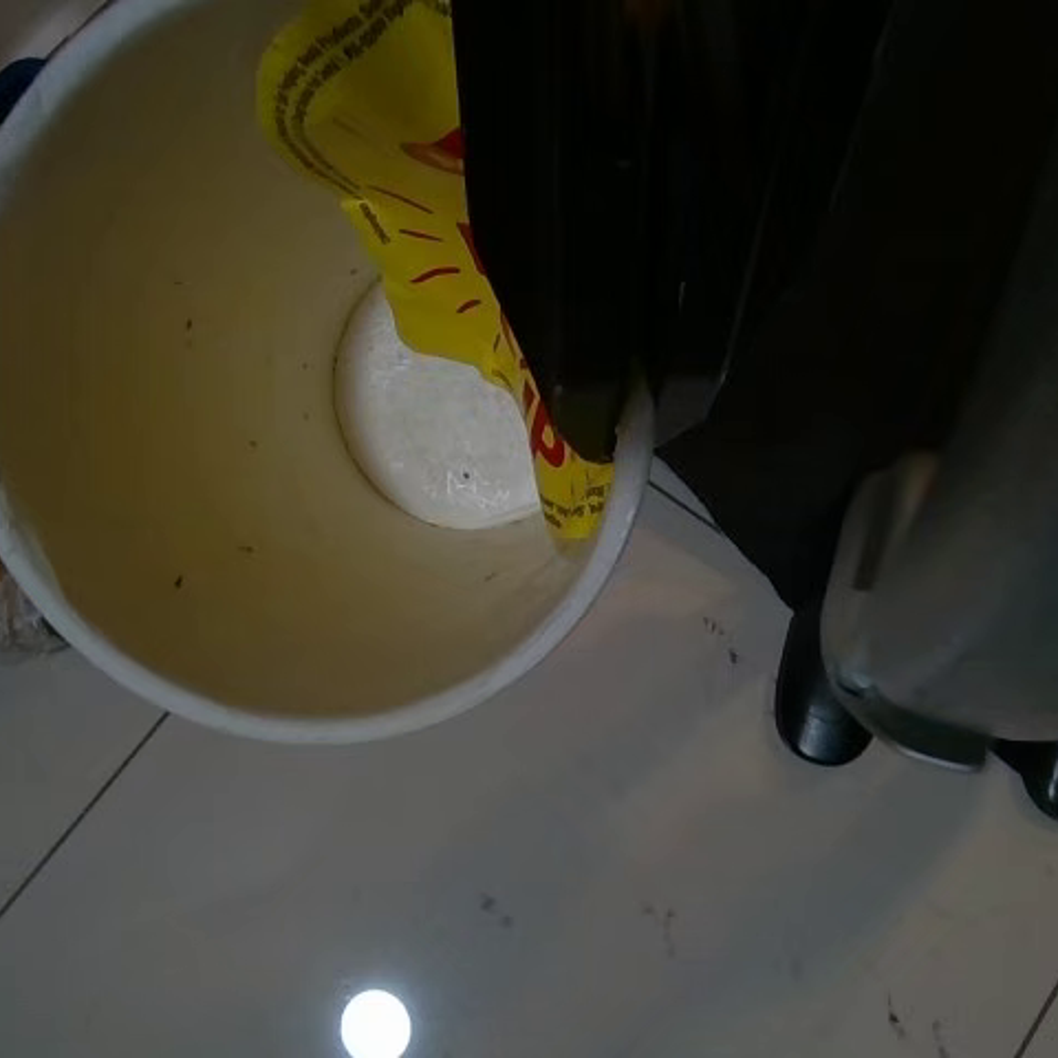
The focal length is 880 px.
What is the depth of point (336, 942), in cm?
60.9
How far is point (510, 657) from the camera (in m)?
0.104
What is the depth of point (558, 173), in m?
0.064
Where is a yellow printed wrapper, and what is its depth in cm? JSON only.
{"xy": [355, 89], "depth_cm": 8.7}
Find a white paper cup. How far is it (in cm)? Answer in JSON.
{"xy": [144, 541], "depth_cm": 12.8}
